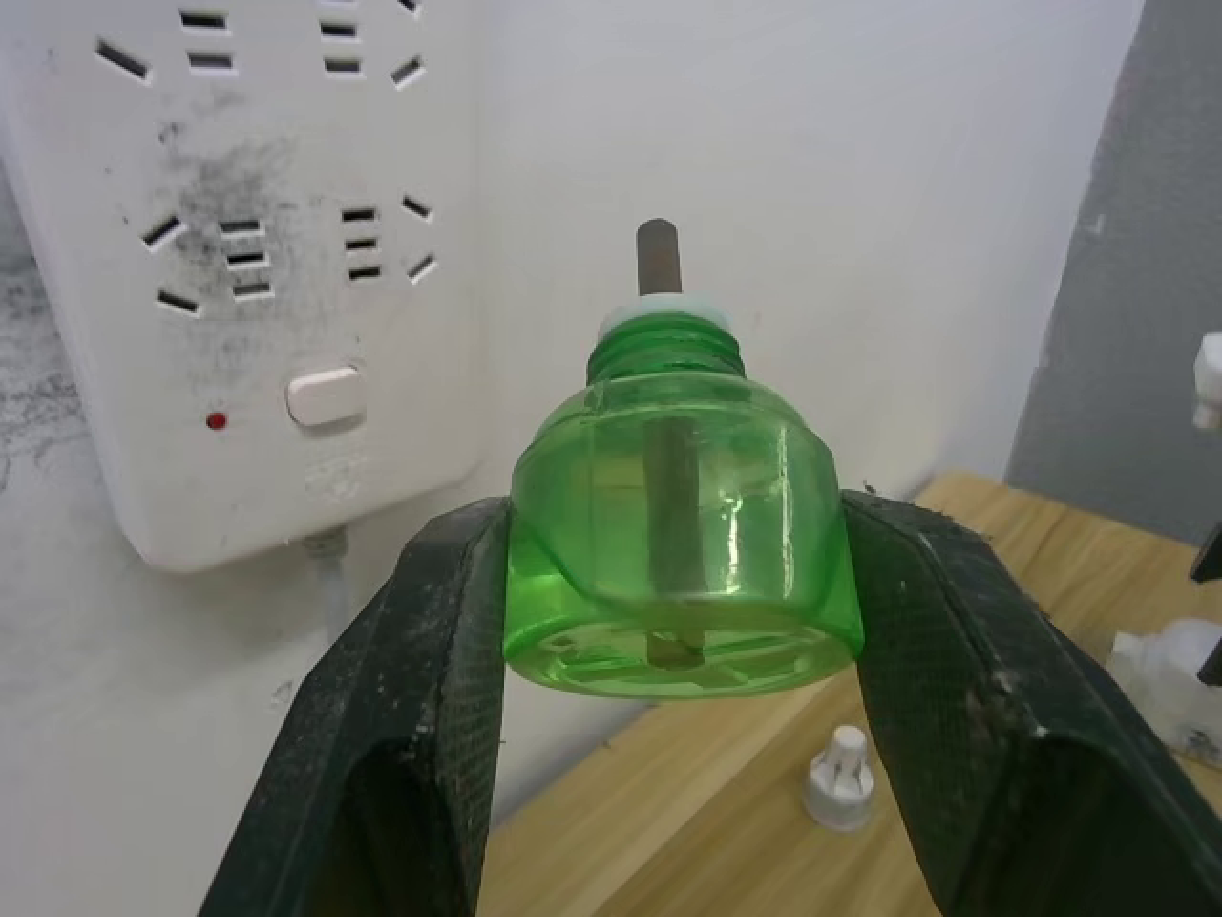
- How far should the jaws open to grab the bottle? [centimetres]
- 4 cm
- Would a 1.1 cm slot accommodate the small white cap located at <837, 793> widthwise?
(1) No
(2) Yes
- 1
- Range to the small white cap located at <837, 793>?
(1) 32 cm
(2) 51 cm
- 1
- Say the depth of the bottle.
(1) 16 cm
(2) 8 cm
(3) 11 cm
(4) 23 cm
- 2
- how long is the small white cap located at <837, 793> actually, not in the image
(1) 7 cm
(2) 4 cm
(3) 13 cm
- 2
